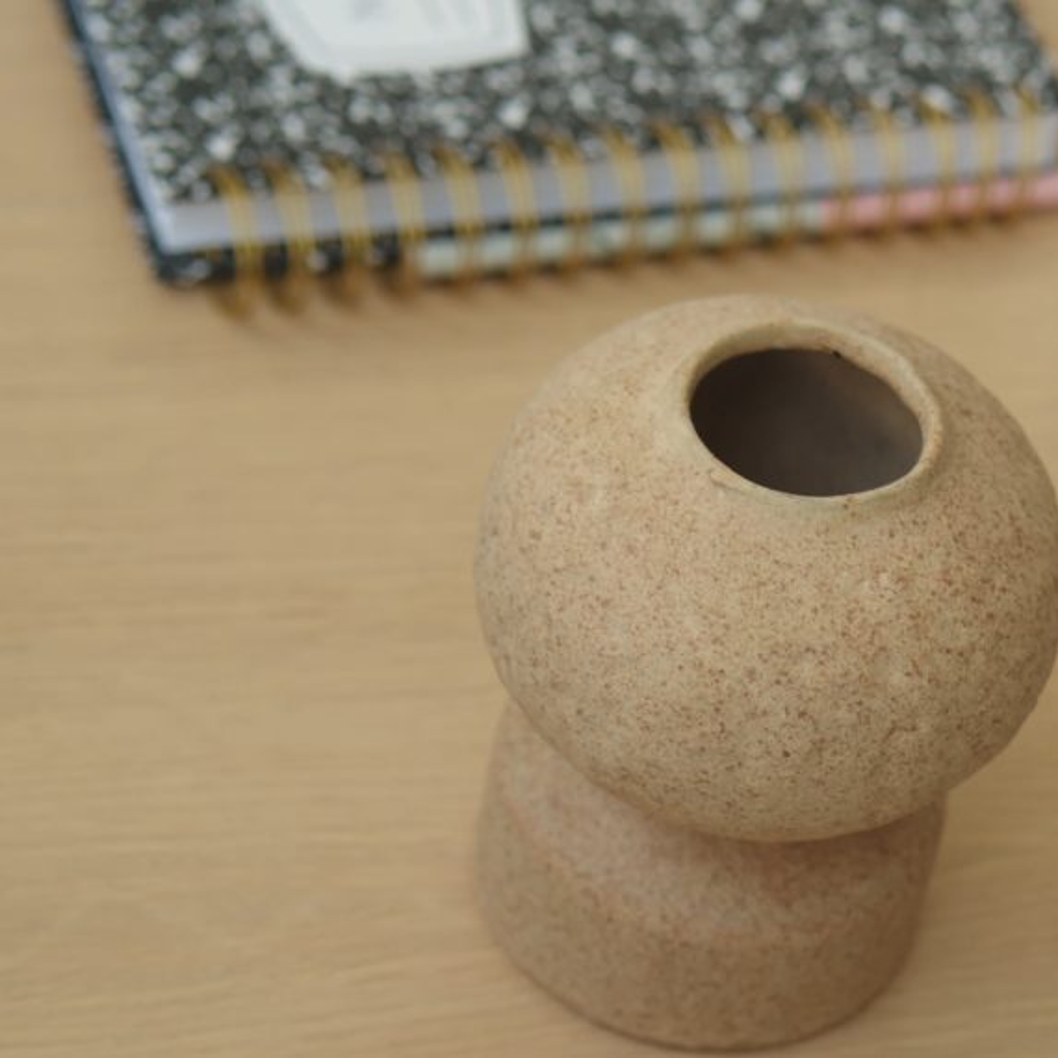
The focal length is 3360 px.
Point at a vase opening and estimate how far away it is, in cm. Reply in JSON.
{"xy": [806, 422], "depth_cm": 60.8}
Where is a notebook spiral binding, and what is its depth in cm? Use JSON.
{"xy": [576, 199], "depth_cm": 76.2}
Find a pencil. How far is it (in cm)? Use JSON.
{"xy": [778, 223], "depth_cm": 78.2}
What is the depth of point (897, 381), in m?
0.583
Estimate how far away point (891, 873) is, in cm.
62.0
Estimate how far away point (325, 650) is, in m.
0.688
